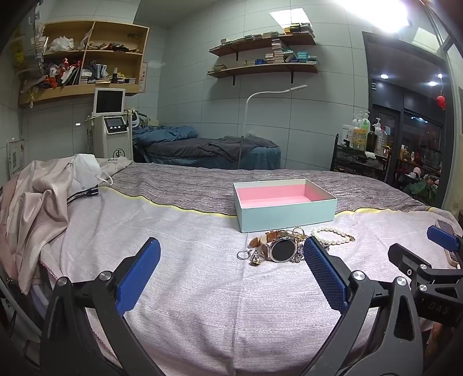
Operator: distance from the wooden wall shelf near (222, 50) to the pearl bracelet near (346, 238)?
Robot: 213.5 cm
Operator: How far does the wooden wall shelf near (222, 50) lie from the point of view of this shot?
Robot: 158.9 cm
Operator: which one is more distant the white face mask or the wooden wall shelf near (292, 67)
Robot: the wooden wall shelf
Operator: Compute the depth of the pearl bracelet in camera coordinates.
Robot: 25.6 cm
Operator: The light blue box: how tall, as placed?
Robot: 6.4 cm
